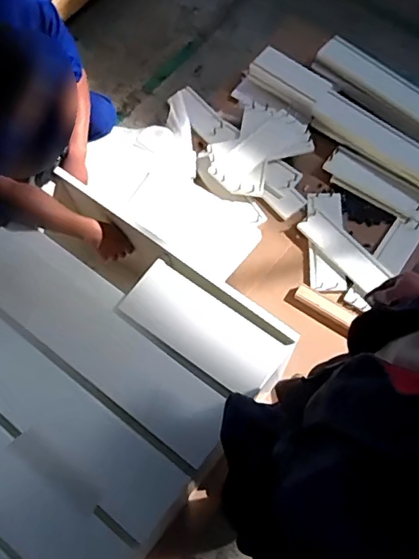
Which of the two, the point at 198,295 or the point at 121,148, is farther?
the point at 121,148

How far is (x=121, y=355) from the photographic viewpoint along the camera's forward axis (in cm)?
107.0

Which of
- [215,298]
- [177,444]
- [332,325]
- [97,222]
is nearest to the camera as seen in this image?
[177,444]

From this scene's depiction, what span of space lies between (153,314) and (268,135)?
891mm

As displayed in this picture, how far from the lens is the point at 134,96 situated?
193.4 cm

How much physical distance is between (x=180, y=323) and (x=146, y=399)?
19.0cm

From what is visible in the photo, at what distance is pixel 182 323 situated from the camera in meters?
1.131

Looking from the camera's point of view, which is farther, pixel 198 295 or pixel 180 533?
pixel 180 533

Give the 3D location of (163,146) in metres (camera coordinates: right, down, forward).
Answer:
(-0.155, -0.439, 1.706)

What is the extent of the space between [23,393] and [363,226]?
116.5 centimetres

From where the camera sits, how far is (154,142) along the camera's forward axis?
1.707 metres

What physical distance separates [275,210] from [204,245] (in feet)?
0.992

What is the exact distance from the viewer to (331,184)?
1.733 m

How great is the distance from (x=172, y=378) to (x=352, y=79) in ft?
4.288

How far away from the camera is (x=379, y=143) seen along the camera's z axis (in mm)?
1753

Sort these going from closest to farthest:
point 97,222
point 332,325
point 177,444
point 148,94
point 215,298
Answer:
point 177,444
point 215,298
point 97,222
point 332,325
point 148,94

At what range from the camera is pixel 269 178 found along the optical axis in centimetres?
171.8

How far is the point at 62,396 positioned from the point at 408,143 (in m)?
1.384

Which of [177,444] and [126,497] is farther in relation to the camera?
[126,497]

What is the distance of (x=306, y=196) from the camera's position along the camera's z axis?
5.670 feet

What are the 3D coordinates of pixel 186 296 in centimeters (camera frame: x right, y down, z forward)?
(-5.3, 4.1, 115.0)

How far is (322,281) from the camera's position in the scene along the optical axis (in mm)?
1584

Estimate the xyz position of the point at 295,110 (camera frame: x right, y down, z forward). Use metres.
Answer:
(0.297, -0.579, 1.783)
